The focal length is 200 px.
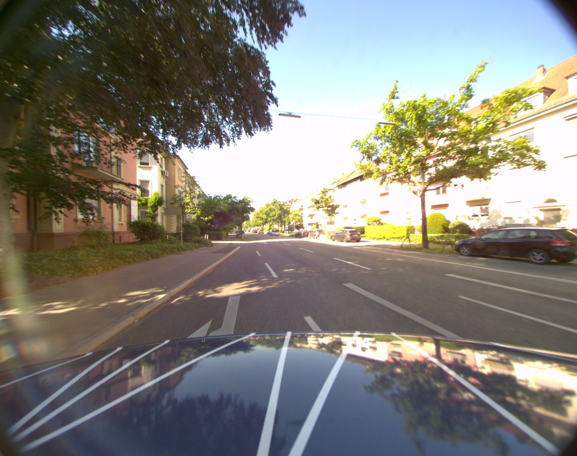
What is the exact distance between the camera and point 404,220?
29.6 m

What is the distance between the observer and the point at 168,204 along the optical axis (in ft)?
92.3

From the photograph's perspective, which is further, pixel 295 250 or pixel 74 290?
pixel 295 250

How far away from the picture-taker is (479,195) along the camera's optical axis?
65.0 feet

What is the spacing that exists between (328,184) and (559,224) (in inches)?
1918

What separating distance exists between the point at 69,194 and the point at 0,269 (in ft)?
7.60

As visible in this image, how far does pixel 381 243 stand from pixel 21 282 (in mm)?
21825

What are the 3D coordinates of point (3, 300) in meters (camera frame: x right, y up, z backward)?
(-6.40, -1.57, -4.54)

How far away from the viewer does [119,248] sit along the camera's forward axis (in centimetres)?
1150

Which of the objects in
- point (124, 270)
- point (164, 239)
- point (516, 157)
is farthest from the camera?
point (164, 239)

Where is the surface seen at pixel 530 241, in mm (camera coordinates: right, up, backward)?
(9840, -458, -8280)

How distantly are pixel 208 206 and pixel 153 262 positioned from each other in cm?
1904

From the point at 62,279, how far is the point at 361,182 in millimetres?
40919

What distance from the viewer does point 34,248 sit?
368 inches

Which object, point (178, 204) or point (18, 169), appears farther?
point (178, 204)

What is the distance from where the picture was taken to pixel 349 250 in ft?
47.2

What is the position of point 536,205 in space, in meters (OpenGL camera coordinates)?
(20.23, 2.05, -16.63)

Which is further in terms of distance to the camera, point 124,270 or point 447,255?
point 447,255

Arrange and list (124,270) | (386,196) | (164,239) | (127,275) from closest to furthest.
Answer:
(127,275), (124,270), (164,239), (386,196)

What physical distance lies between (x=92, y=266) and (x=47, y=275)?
4.65 ft

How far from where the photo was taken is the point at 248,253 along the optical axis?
14.4 meters

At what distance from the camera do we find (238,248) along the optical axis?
56.9 feet

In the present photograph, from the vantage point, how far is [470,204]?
838 inches
